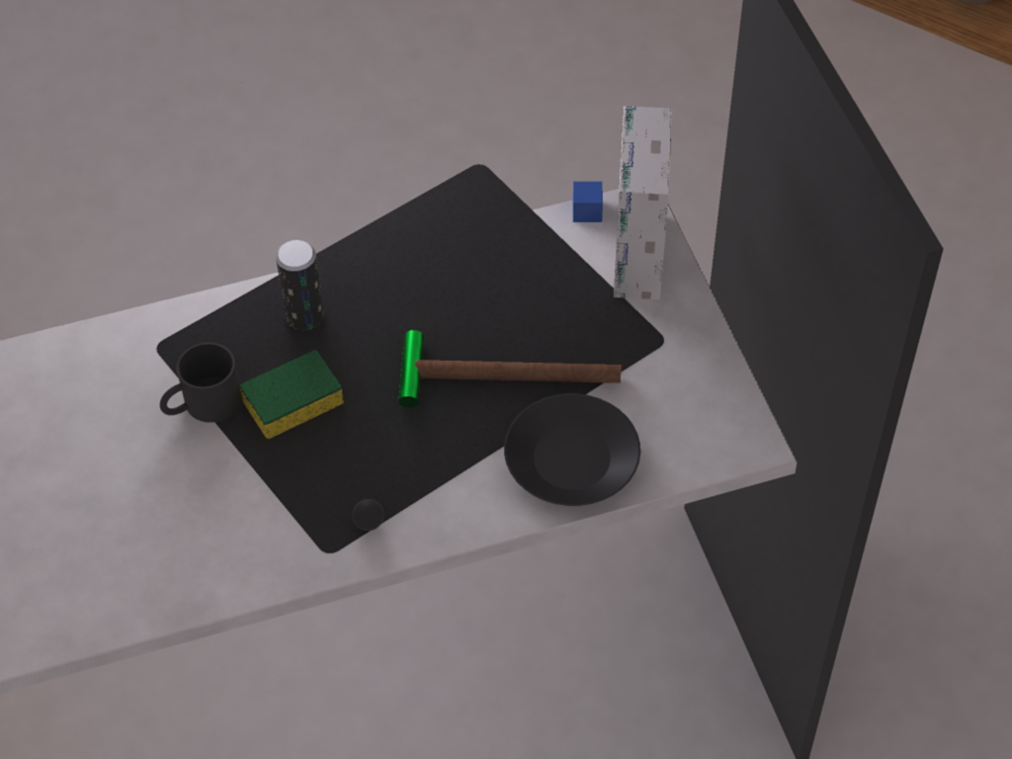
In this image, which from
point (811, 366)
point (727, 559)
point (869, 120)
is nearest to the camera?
point (811, 366)

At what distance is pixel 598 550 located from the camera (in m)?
3.480

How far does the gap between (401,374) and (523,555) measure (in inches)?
40.39

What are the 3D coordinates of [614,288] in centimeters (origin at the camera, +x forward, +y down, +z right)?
(260.3, -12.6, 14.9)

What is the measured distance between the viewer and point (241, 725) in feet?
10.748

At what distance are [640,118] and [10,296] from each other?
1.797m

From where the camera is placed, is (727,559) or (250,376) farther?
(727,559)

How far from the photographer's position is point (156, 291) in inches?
152.15

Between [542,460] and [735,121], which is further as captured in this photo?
[735,121]

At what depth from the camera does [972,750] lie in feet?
10.602

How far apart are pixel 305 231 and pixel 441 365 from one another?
1502mm

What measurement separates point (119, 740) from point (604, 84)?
71.59 inches

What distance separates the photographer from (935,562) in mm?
3456

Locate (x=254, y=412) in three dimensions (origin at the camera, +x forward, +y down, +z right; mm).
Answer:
(2477, 43, -329)

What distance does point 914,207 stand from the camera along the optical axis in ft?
7.217

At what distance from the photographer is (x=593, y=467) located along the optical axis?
244.5 centimetres

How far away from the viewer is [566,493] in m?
2.416
